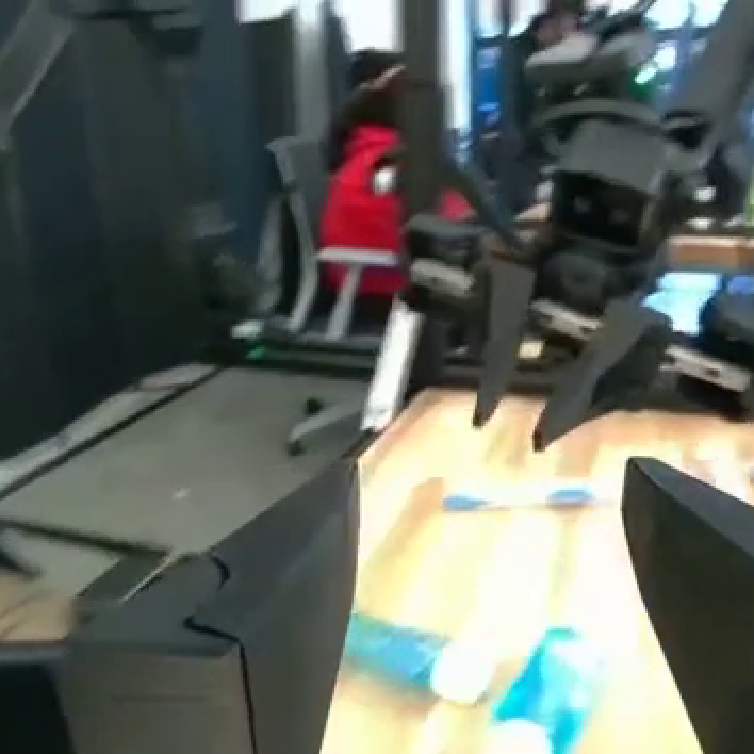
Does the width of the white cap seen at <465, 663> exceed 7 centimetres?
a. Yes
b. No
b
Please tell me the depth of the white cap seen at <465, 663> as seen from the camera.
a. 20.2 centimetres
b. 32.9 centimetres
b
